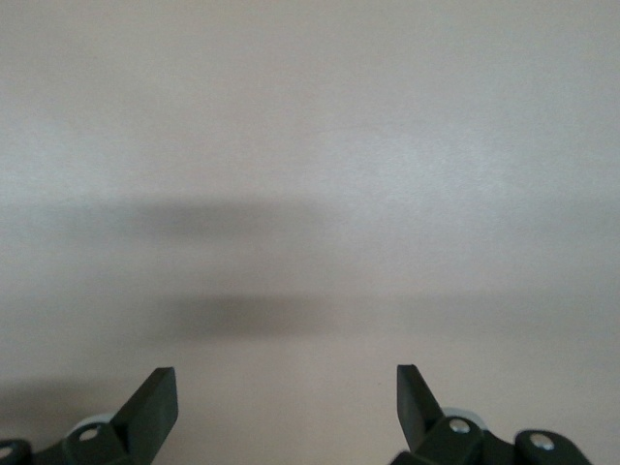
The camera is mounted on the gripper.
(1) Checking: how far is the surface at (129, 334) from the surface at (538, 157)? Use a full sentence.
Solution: The surface at (129, 334) and the surface at (538, 157) are 362 mm apart.
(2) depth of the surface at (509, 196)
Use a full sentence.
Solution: In this image, the depth of the surface at (509, 196) is roughly 299 mm.
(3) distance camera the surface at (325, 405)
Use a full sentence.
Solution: Looking through the camera, the surface at (325, 405) is about 315 mm away.
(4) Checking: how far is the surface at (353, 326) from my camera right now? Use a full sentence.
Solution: The estimated depth of the surface at (353, 326) from the camera is 309 mm.
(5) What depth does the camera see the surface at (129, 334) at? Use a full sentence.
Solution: Looking through the camera, the surface at (129, 334) is about 308 mm away.
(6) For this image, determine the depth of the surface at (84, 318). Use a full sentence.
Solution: The camera sees the surface at (84, 318) at a depth of 306 mm.
